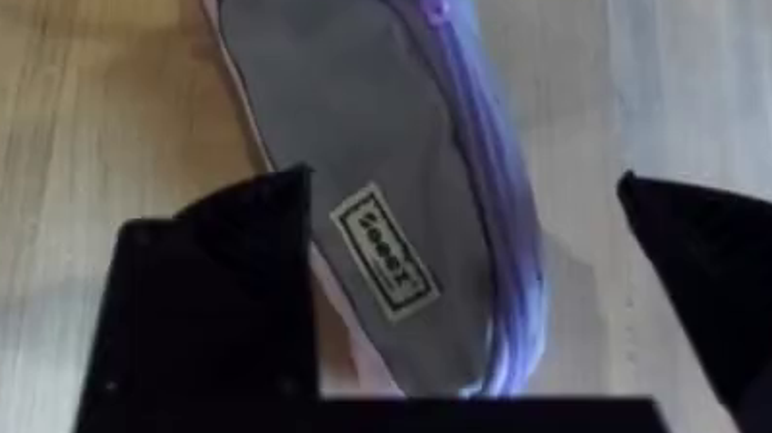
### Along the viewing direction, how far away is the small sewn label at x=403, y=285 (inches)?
8.4

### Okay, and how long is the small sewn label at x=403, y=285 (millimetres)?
41

